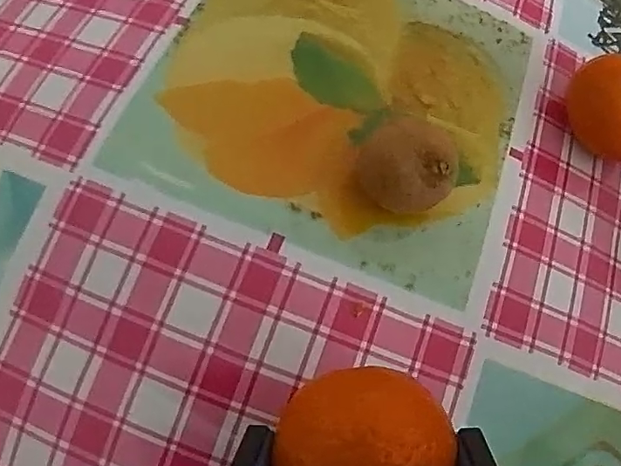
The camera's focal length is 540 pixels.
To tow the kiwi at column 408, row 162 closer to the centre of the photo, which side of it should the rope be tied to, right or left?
left
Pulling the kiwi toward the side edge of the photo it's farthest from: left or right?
left
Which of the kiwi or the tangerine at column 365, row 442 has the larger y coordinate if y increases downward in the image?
the tangerine
